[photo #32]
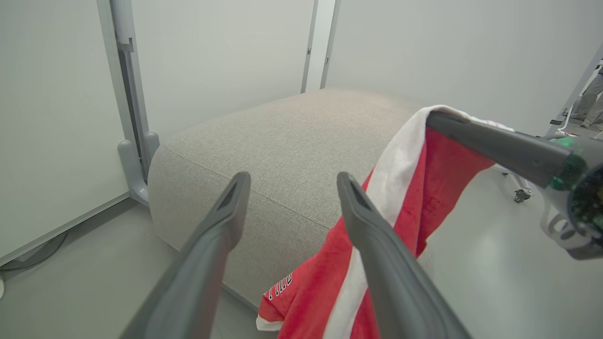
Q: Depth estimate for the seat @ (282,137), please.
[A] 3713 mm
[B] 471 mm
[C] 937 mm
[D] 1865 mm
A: [B]
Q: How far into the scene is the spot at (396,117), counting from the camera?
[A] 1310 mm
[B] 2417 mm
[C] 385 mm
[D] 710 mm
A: [D]
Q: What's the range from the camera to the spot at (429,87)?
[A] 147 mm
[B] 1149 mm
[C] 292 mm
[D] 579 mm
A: [B]
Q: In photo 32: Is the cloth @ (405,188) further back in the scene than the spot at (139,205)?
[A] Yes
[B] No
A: [B]
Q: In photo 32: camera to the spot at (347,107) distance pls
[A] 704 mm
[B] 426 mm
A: [A]
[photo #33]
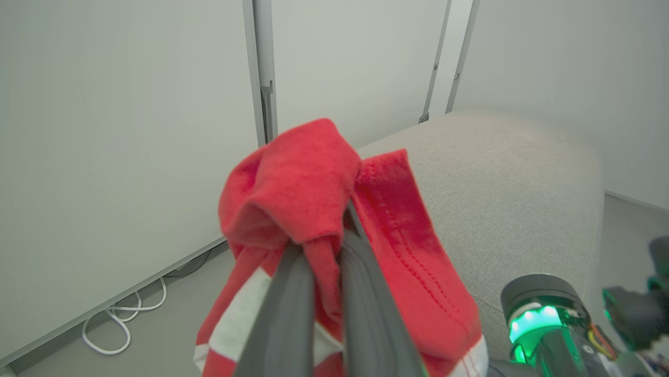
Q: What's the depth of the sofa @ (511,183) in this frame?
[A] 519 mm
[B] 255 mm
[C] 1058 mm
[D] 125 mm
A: [A]
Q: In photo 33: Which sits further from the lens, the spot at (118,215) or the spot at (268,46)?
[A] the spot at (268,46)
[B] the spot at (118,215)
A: [A]
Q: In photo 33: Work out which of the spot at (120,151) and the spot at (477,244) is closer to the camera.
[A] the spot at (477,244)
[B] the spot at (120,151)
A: [A]
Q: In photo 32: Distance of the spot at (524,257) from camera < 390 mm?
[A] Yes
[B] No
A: [B]
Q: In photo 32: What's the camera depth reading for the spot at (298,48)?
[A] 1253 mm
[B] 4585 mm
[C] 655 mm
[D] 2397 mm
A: [A]
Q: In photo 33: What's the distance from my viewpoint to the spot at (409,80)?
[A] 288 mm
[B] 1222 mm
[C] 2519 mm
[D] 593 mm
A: [B]
